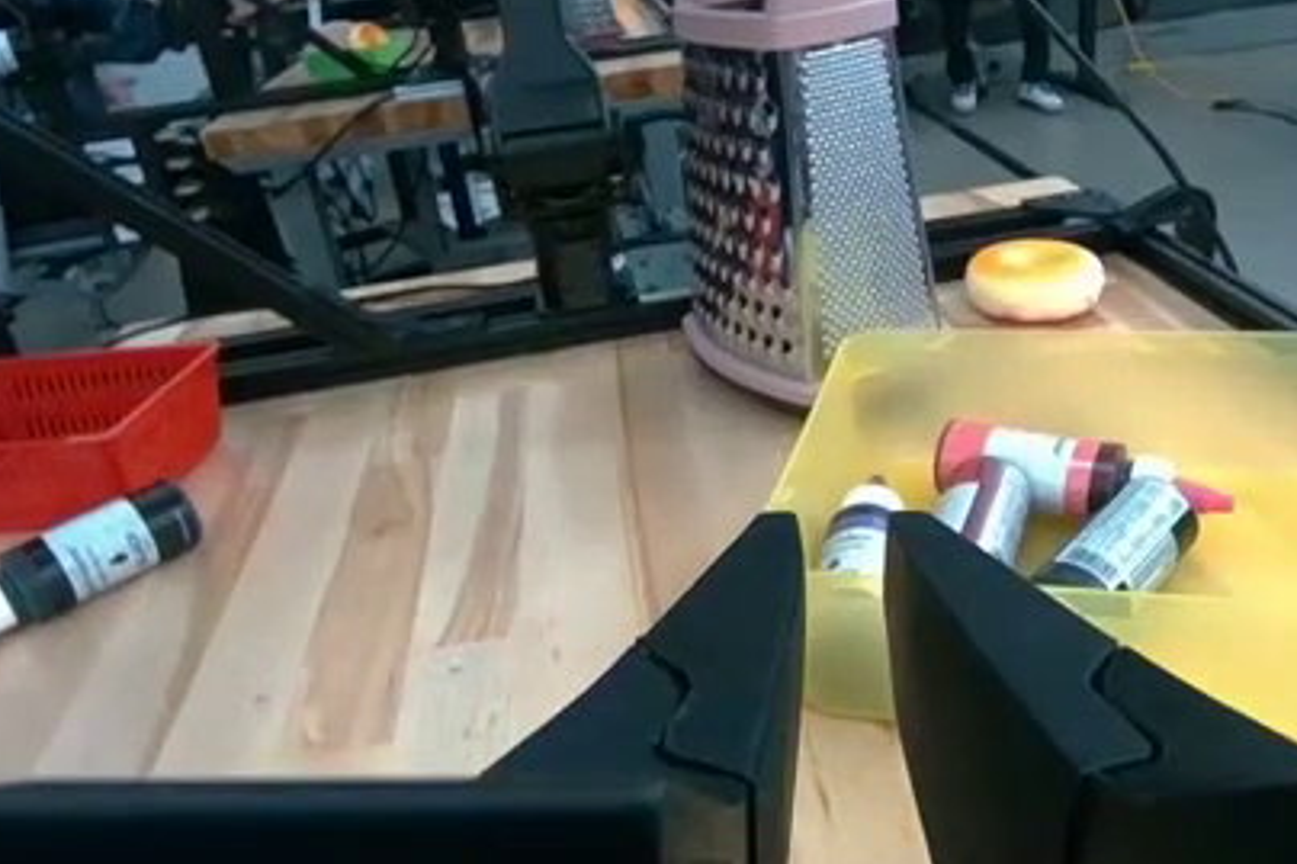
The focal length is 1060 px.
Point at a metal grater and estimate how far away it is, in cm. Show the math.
Location: (791, 142)
Endpoints: (685, 148), (903, 133)
Apparent span = √((903 - 685)² + (148 - 133)²) = 219 px
Real span ≈ 11.2 cm
Distance = focal length · real span / apparent span = 1060 · 11.2 / 219 = 54.2 cm
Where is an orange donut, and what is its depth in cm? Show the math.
Location: (1038, 281)
Endpoints: (964, 281), (1105, 281)
Apparent span = 1105 - 964 = 141 px
Real span ≈ 8.3 cm
Distance = focal length · real span / apparent span = 1060 · 8.3 / 141 = 62.4 cm
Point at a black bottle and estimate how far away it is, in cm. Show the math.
Location: (65, 566)
Endpoints: (30, 542), (64, 611)
Apparent span = √((64 - 30)² + (611 - 542)²) = 77 px
Real span ≈ 3.4 cm
Distance = focal length · real span / apparent span = 1060 · 3.4 / 77 = 46.8 cm
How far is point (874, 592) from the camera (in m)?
0.347
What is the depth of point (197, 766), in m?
0.375
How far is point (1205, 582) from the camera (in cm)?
41.1
